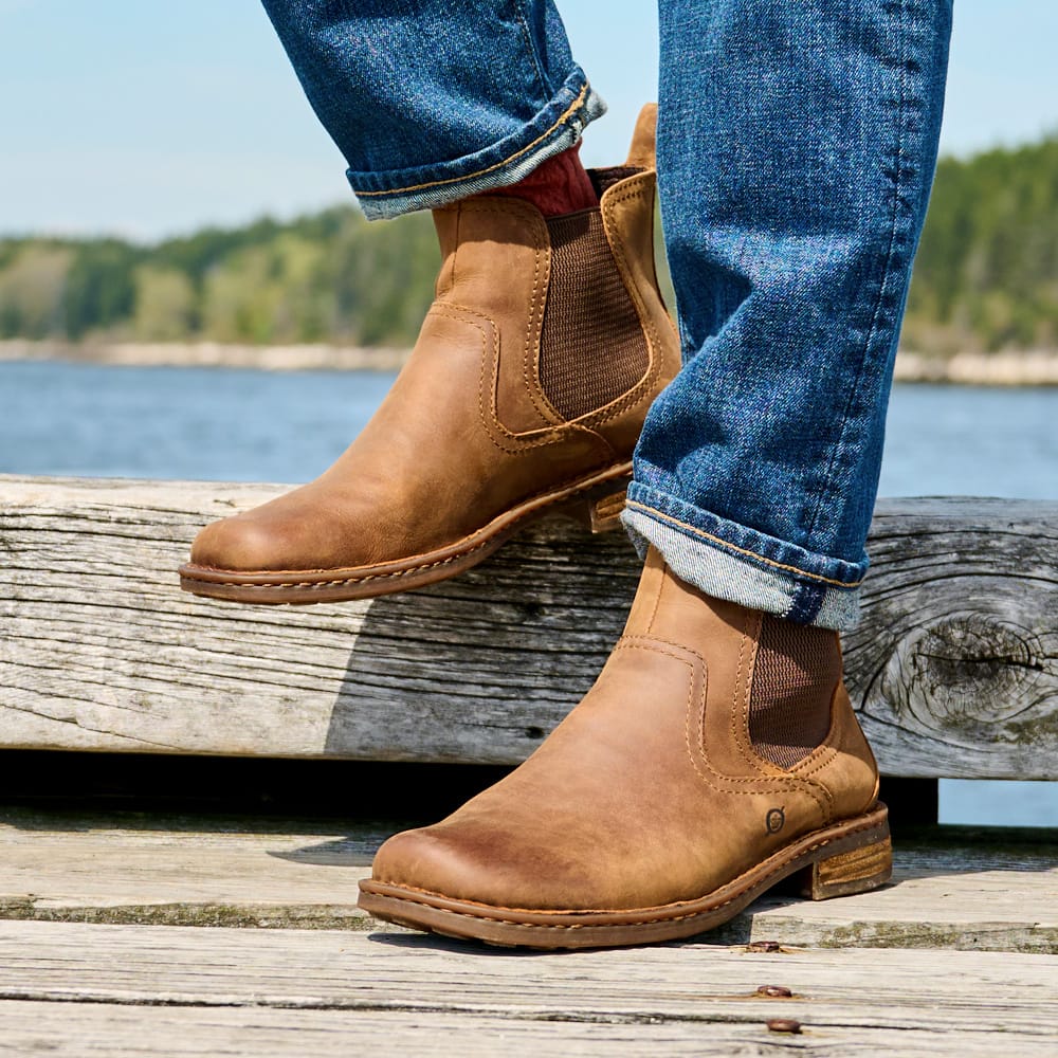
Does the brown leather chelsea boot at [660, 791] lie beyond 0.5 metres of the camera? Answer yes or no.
yes
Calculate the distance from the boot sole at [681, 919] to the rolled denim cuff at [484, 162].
about 0.44 metres
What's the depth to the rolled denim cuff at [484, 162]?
about 1.21 metres
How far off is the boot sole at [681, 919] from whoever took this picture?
about 1.10 metres
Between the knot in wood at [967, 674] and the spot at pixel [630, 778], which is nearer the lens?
the spot at pixel [630, 778]
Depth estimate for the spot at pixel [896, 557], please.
about 1.33 metres
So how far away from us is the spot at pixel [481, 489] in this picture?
about 1.25 metres
